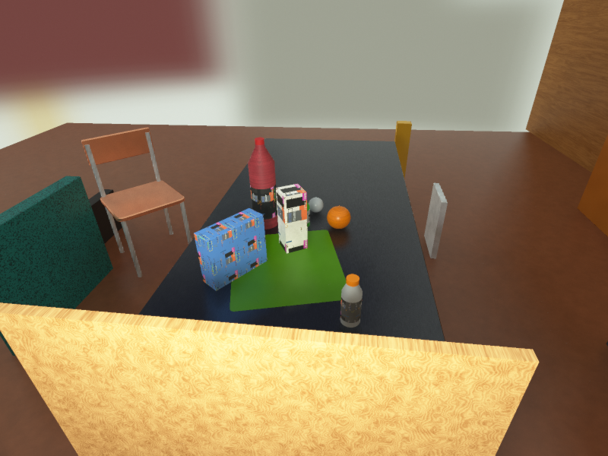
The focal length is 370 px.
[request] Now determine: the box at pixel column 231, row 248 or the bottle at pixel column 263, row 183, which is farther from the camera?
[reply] the bottle
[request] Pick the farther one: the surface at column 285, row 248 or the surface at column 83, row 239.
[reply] the surface at column 83, row 239
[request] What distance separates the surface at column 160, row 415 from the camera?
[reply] about 64.1 centimeters
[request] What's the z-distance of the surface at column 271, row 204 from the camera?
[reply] about 124.9 centimeters
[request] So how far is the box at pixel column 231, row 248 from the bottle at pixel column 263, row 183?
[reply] about 29.2 centimeters
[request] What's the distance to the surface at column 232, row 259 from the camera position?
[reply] about 101.4 centimeters
